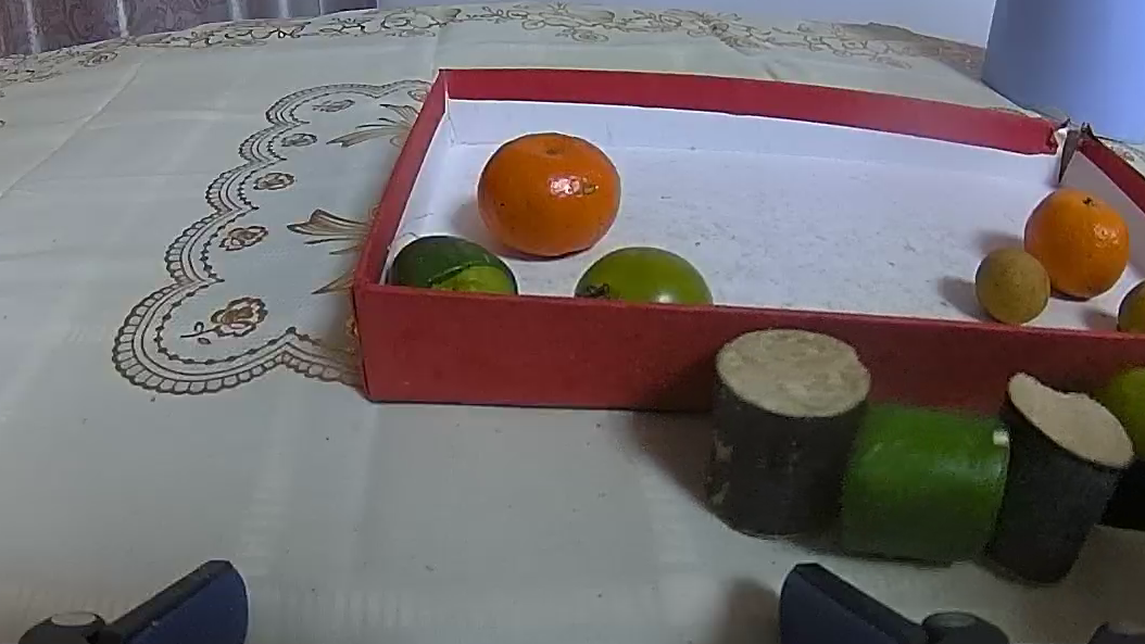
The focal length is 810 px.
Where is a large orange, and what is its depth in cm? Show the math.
Location: (546, 189)
Opposite edges: (477, 194), (619, 194)
Apparent size = 619 − 477 = 142 px
Actual size ≈ 4.5 cm
Distance = focal length × actual size ÷ apparent size = 810 × 4.5 ÷ 142 = 25.7 cm
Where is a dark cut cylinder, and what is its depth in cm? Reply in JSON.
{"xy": [788, 390], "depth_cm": 15.7}
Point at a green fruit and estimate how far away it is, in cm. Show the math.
Location: (637, 273)
Opposite edges: (585, 273), (701, 276)
Apparent size = √((701 − 585)² + (276 − 273)²) = 116 px
Actual size ≈ 3.0 cm
Distance = focal length × actual size ÷ apparent size = 810 × 3.0 ÷ 116 = 20.9 cm
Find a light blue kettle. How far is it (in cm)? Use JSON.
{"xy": [1090, 3], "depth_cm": 41.8}
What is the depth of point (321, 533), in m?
0.168
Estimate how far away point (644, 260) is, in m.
0.198
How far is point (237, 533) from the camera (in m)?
0.167
